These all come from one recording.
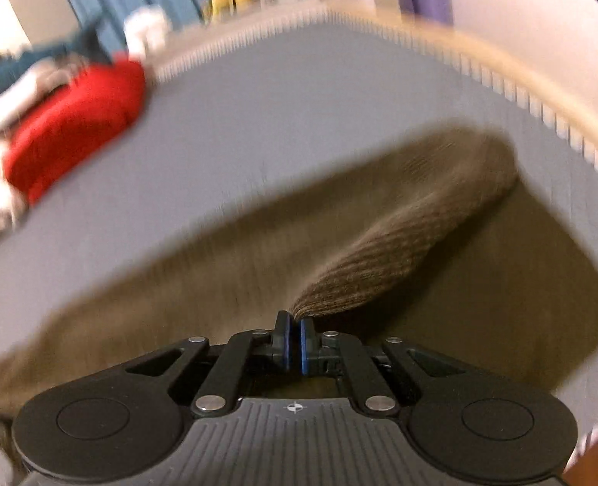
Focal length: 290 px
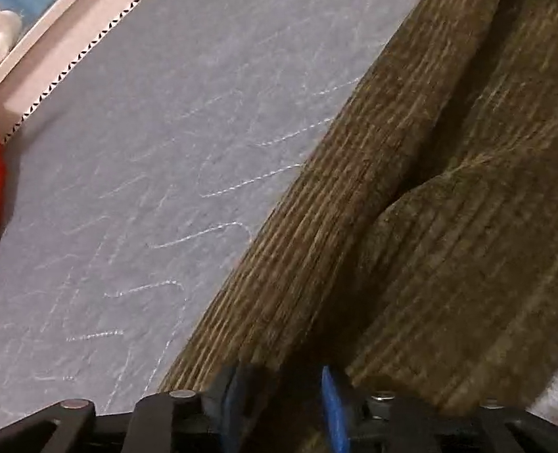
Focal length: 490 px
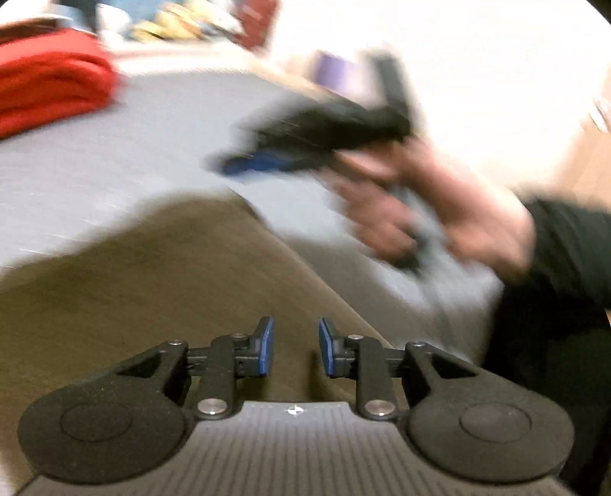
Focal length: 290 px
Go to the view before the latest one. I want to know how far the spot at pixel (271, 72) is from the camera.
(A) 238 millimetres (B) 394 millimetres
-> B
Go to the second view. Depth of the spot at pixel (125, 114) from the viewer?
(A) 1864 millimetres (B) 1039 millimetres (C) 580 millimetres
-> C
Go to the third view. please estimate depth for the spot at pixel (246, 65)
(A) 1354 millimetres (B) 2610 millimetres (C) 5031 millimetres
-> A
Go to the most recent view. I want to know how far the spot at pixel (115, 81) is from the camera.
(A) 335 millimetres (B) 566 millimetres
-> B
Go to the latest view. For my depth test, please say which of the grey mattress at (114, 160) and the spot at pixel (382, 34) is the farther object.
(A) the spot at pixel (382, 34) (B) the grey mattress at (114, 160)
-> A
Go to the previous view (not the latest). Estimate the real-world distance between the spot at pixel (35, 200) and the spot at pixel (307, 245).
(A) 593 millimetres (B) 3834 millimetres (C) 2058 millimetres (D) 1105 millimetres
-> A
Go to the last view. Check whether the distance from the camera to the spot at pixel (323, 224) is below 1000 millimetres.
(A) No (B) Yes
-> B
